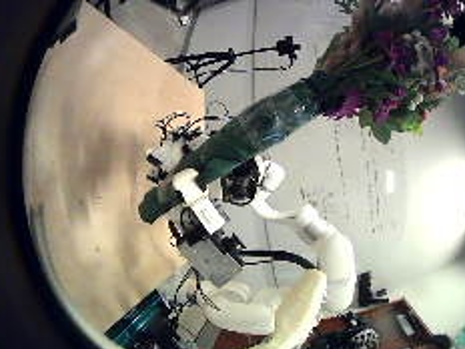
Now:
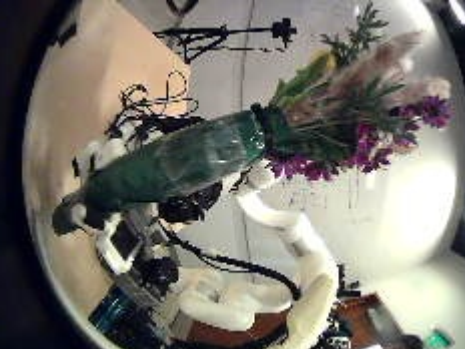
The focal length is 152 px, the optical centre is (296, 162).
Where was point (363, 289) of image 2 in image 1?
[391, 296]
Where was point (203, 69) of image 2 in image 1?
[216, 88]
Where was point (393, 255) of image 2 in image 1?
[420, 258]
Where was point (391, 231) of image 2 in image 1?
[416, 233]
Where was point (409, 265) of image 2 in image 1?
[437, 266]
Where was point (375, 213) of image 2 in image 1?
[398, 216]
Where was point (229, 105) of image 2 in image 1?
hidden
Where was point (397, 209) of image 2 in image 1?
[420, 210]
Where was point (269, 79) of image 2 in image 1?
hidden
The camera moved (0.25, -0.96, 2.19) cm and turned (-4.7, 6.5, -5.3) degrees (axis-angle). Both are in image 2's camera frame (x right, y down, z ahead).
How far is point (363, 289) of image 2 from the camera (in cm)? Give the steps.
Match in image 1: (391, 296)
Lens distortion: too large to triangulate
Depth ≈ 112.9 cm
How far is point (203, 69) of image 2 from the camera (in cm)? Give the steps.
Match in image 1: (216, 88)
Lens distortion: too large to triangulate
Depth ≈ 103.2 cm
